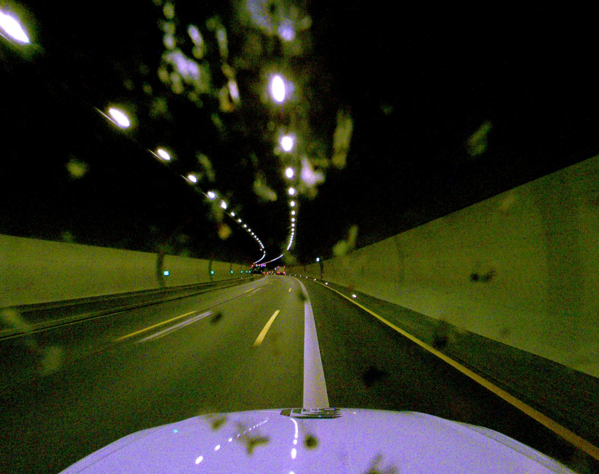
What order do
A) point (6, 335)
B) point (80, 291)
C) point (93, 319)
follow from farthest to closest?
point (80, 291), point (93, 319), point (6, 335)

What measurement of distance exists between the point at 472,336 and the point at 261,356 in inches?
180

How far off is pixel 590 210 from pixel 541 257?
1328mm

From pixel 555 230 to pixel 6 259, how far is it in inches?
758

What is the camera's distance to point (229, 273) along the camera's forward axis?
7025 cm

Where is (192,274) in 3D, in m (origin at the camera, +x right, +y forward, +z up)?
(-12.46, 42.96, -4.39)

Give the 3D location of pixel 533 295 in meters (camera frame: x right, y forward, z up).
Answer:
(4.28, 6.56, -1.06)

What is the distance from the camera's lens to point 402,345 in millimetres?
7154

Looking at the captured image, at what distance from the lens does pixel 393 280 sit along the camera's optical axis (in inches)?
681

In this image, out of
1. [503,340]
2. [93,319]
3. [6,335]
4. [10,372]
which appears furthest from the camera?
[93,319]

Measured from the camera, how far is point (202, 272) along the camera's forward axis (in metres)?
47.9

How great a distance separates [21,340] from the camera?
8646 mm

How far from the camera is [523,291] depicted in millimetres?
6909

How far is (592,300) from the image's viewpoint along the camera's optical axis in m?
5.22

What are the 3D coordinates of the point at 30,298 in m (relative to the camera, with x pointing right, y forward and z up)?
(-12.13, 16.67, -2.79)

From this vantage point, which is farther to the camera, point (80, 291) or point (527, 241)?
point (80, 291)

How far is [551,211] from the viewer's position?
19.8ft

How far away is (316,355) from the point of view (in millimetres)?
6431

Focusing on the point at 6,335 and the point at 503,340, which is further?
the point at 6,335

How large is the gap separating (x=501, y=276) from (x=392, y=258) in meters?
9.69

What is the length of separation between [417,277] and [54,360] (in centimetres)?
1134

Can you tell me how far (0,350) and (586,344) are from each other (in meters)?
10.7
